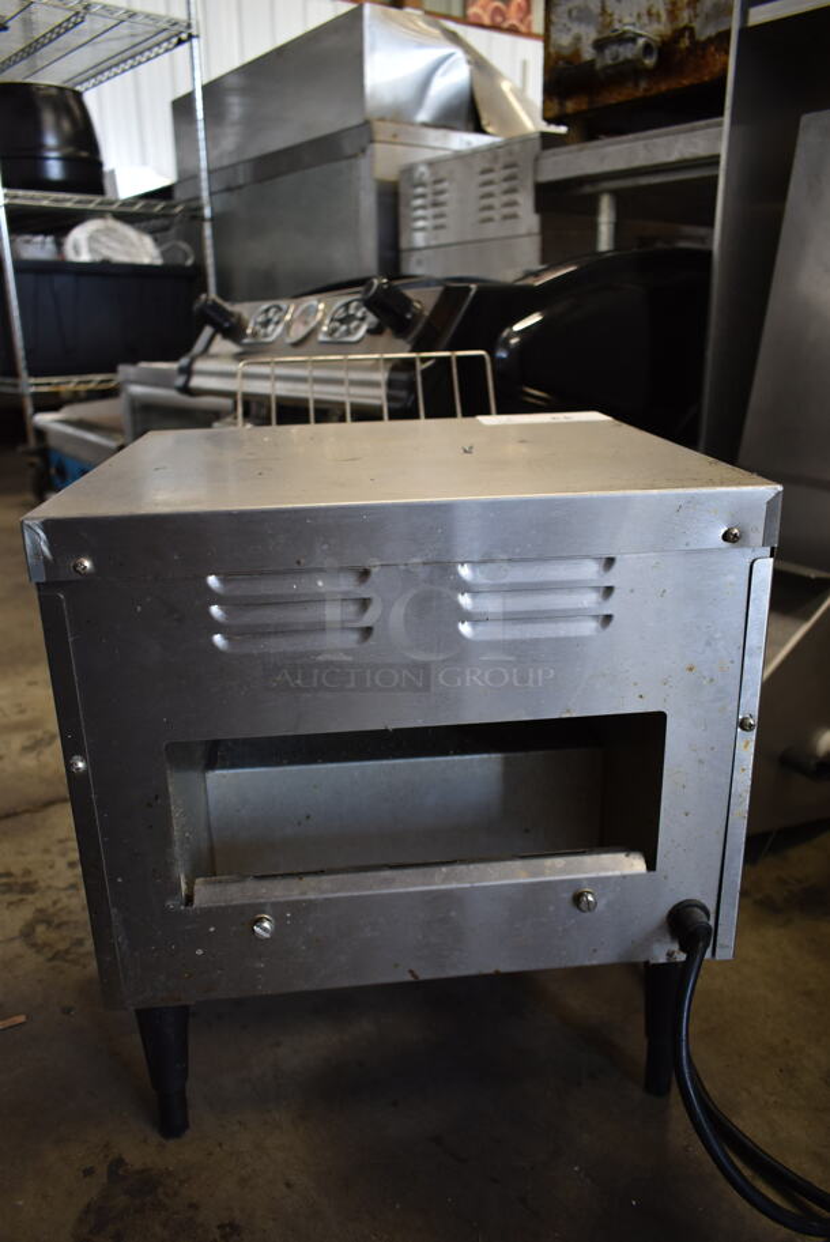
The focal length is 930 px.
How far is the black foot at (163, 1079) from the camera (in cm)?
57.3
